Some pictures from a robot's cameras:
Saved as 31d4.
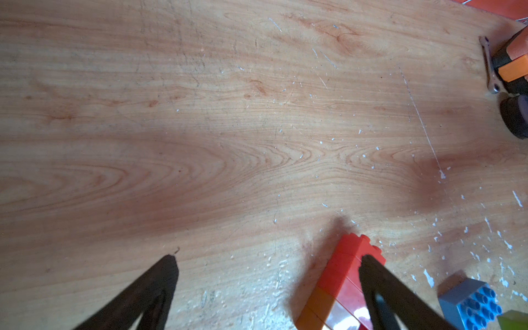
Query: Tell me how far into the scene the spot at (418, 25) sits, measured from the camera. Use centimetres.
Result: About 35.5 centimetres
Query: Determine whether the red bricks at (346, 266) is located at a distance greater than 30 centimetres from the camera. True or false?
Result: False
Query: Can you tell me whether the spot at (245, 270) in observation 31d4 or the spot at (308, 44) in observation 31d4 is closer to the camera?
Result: The spot at (245, 270) in observation 31d4
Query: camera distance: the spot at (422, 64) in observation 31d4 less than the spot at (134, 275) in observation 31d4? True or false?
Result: False
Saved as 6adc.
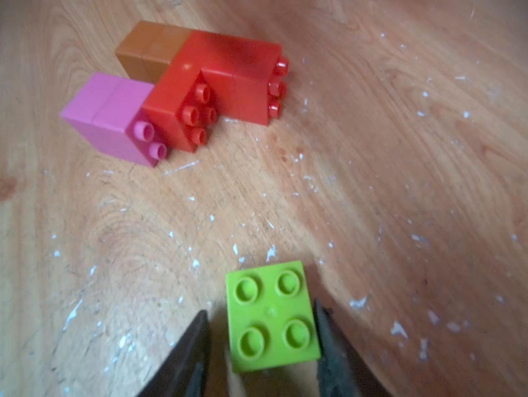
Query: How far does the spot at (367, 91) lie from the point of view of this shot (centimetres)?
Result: About 15.4 centimetres
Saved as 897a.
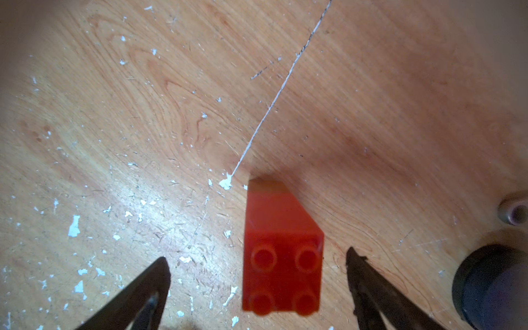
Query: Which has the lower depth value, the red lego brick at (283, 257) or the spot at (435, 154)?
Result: The red lego brick at (283, 257)
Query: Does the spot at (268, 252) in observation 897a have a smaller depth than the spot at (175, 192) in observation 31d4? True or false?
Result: True
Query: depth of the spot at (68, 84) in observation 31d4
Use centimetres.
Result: About 16.6 centimetres
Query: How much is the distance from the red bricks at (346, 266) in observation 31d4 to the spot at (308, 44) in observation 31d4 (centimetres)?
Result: About 26.0 centimetres
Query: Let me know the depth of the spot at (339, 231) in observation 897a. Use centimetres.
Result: About 17.3 centimetres
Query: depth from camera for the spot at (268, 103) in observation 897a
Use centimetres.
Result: About 16.4 centimetres
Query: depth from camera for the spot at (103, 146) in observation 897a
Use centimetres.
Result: About 16.3 centimetres
